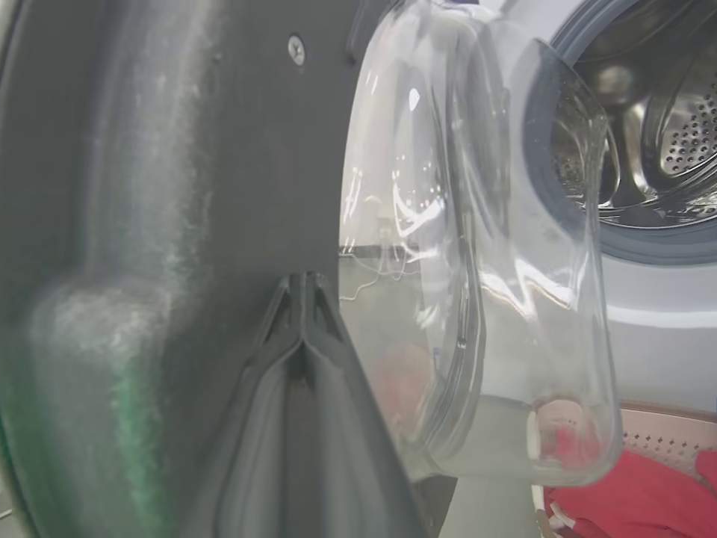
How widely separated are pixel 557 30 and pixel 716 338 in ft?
1.38

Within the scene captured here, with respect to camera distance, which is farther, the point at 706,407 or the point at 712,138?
the point at 712,138

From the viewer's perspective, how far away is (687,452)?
19.34 inches

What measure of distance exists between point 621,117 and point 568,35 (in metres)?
0.44

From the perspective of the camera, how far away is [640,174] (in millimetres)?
770

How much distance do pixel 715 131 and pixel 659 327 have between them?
0.46 m

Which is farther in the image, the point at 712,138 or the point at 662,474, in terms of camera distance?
the point at 712,138

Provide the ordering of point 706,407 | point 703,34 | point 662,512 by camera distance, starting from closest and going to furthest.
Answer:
point 662,512, point 706,407, point 703,34

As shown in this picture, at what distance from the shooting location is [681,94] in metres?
0.68

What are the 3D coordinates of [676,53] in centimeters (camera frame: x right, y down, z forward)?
(55.8, -37.8, 65.7)

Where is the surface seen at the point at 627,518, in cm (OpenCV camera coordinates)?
(29.7, 27.6, 42.3)

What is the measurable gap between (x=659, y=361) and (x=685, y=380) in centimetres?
4.7

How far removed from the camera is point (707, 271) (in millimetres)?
464

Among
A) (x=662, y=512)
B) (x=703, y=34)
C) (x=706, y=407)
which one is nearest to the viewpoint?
(x=662, y=512)

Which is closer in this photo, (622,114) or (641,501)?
(641,501)

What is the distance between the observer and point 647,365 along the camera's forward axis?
20.80 inches

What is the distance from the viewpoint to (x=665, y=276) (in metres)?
0.48

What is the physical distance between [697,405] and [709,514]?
0.16 meters

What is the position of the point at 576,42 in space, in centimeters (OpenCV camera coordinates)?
(23.0, -23.8, 39.4)

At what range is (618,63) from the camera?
68.4cm

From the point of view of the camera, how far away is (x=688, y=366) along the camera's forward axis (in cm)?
51.0

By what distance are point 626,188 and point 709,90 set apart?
0.687ft

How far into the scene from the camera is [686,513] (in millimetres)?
425
